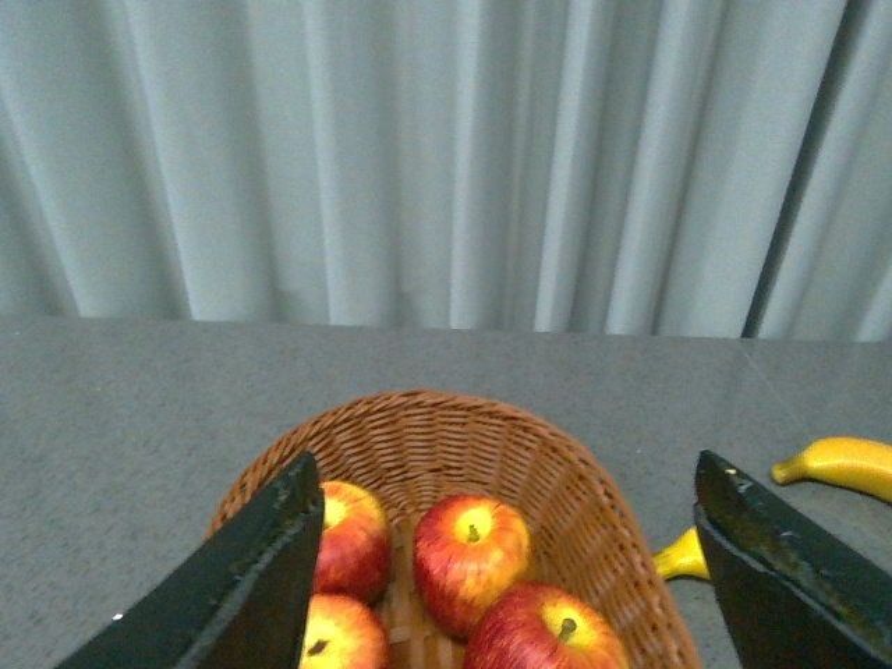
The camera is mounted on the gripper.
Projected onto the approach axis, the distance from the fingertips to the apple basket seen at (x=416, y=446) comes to 24.4cm.
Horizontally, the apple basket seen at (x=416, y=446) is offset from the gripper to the left.
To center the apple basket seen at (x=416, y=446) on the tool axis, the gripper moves 3.1cm left and 20.5cm down.
